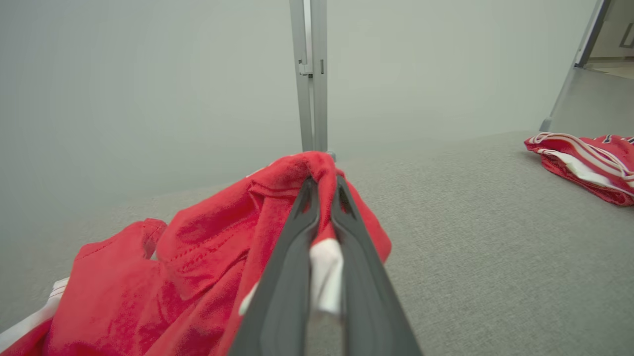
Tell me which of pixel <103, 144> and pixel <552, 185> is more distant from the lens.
pixel <103, 144>
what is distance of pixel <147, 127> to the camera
22.7 inches
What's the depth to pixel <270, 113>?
25.3 inches
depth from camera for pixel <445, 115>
30.9 inches
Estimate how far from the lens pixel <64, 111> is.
20.1 inches
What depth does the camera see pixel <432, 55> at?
26.2 inches
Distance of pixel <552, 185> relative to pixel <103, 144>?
35.5 inches
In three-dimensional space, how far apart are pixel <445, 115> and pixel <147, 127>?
34.0 inches
